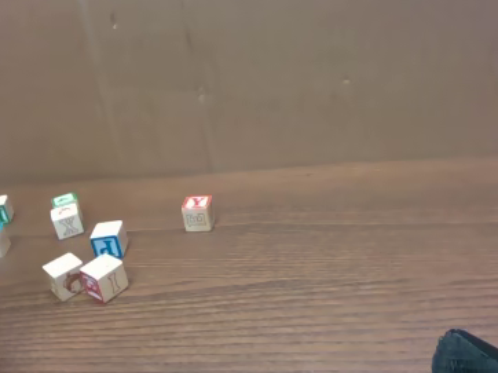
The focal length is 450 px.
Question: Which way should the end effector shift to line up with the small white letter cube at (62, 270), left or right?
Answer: Easy: left.

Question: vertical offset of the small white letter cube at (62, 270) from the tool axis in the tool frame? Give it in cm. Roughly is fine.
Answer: You'd move 18 centimeters down.

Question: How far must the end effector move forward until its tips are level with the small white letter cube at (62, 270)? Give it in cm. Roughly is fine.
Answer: 28 centimeters.

